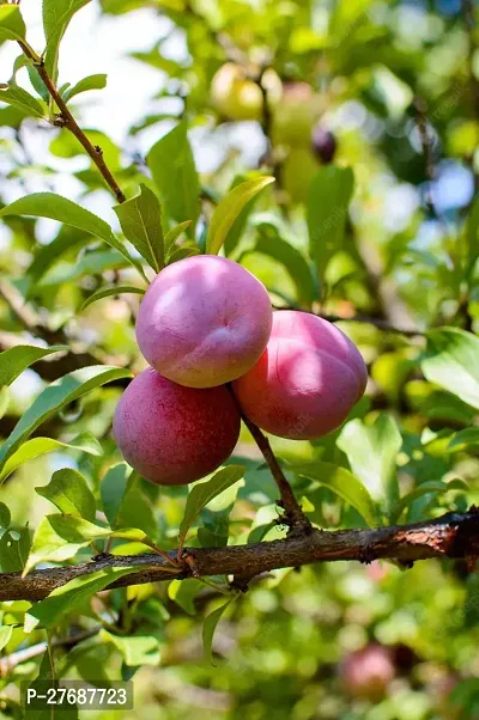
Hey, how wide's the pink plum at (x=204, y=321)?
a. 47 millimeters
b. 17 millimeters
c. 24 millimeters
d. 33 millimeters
a. 47 millimeters

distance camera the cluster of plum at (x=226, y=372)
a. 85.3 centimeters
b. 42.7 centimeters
b. 42.7 centimeters

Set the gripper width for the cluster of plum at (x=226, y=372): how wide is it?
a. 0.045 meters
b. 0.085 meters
b. 0.085 meters

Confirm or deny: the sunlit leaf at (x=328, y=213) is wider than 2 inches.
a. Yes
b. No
b. No

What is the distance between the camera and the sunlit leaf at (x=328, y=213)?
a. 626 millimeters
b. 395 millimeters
a. 626 millimeters

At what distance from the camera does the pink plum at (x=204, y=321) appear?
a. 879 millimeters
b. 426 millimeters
b. 426 millimeters

